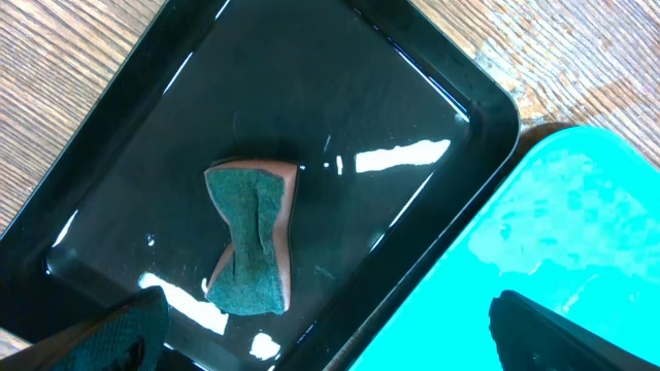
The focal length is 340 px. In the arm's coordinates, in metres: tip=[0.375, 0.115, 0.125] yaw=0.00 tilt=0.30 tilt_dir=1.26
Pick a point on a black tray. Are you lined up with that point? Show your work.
Black tray: pixel (310, 82)
Spot straight below the gripper: (311, 205)
Error right in the image: about 0.000 m
Error up in the image: about 0.078 m
Image right, in the arm's axes = (cos(yaw), sin(yaw)) = (cos(0.00), sin(0.00)) = (1.000, 0.000)
Image up, in the arm's axes = (-sin(yaw), cos(yaw)) = (0.000, 1.000)
Move = error right * image right + error up * image up = 0.000 * (1.000, 0.000) + 0.078 * (0.000, 1.000) = (0.000, 0.078) m
Target = tip + move = (0.375, 0.115) + (0.000, 0.078) = (0.375, 0.193) m
Length of the move = sqrt(0.000^2 + 0.078^2) = 0.078 m
Lined up (within 0.02 m)? 0.078 >= 0.02, so no
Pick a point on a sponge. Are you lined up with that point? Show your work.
Sponge: pixel (251, 184)
Spot straight below the gripper: (311, 205)
Error right in the image: about -0.034 m
Error up in the image: about 0.019 m
Image right, in the arm's axes = (cos(yaw), sin(yaw)) = (cos(0.00), sin(0.00)) = (1.000, 0.000)
Image up, in the arm's axes = (-sin(yaw), cos(yaw)) = (0.000, 1.000)
Move = error right * image right + error up * image up = -0.034 * (1.000, 0.000) + 0.019 * (0.000, 1.000) = (-0.034, 0.019) m
Target = tip + move = (0.375, 0.115) + (-0.034, 0.019) = (0.341, 0.134) m
Length of the move = sqrt((-0.034)^2 + 0.019^2) = 0.039 m
Lined up (within 0.02 m)? 0.039 >= 0.02, so no
